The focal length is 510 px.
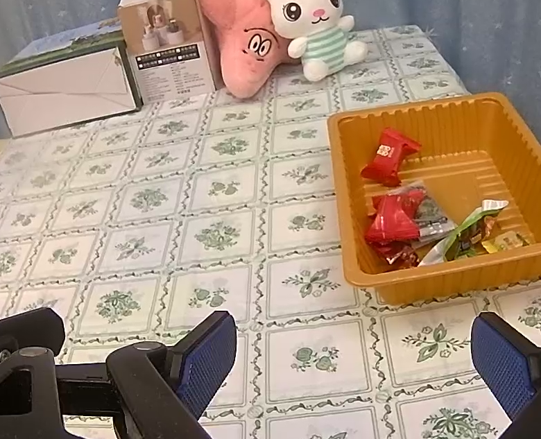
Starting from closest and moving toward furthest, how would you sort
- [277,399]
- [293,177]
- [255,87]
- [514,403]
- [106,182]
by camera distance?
[514,403] → [277,399] → [293,177] → [106,182] → [255,87]

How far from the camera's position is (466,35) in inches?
38.52

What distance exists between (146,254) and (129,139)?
0.278 m

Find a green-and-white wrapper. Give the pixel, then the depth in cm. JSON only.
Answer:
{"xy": [467, 235], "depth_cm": 45.7}

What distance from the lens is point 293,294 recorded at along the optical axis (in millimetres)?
486

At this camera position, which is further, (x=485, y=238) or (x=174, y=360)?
(x=485, y=238)

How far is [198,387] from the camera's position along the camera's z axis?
10.3 centimetres

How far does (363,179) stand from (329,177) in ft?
0.138

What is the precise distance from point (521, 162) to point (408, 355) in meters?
0.245

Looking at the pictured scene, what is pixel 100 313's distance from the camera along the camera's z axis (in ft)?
1.702

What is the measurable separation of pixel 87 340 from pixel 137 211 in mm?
196

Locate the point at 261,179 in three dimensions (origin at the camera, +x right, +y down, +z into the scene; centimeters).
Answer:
(-1.1, -4.8, 63.5)

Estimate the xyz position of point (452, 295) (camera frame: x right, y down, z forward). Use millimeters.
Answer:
(160, 68, 438)

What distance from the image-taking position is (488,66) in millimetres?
1008

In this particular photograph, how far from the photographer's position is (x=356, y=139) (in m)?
0.594

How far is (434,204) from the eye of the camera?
0.503 m

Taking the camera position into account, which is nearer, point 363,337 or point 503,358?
point 503,358

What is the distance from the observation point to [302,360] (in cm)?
42.5
